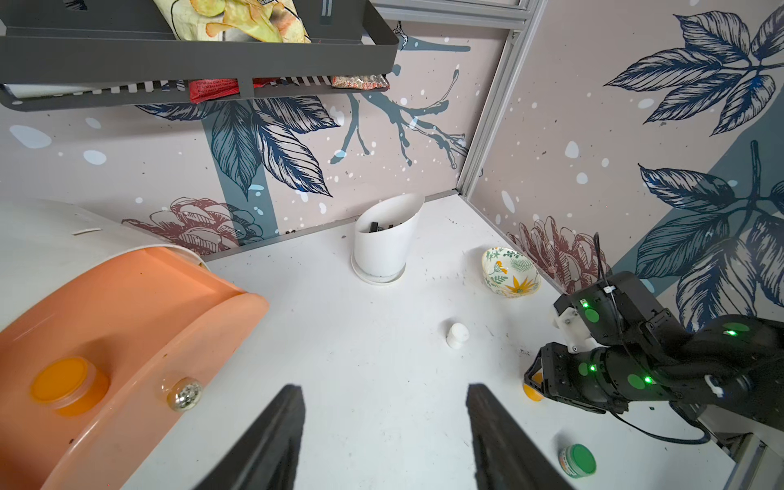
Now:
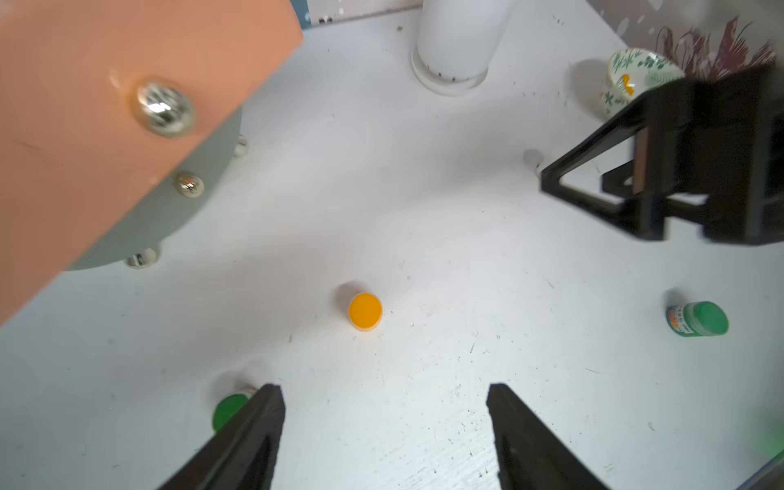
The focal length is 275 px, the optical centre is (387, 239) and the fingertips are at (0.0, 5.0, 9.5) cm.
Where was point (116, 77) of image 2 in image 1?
[164, 384]
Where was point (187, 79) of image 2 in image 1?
[200, 368]
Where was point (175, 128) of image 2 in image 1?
[189, 406]
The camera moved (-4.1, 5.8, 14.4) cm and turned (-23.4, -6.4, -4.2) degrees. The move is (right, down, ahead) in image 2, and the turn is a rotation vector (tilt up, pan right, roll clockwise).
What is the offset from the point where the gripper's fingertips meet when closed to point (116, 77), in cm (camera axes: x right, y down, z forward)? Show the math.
Same point in image 1: (164, 384)
Lens distortion: small, but non-square pixels can throw off triangulation
Estimated depth: about 10.6 cm
Right of the camera: about -10.5 cm
Down from the camera: about -5.9 cm
From the fingertips = (right, down, depth) - fingertips = (-10.5, -5.9, 10.6) - (0.0, 5.0, 9.5) = (-10.5, -10.9, 1.1) cm
Would closing now pinch that exact spot? no
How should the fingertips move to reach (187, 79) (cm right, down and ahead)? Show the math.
Same point in image 1: (200, 368)
Lens distortion: small, but non-square pixels can throw off triangulation
Estimated depth: about 13.0 cm
Right of the camera: about -9.5 cm
Down from the camera: about -7.1 cm
From the fingertips = (right, down, depth) - fingertips = (-9.5, -7.1, 13.0) - (0.0, 5.0, 9.5) = (-9.5, -12.1, 3.5) cm
Would closing now pinch that exact spot? no
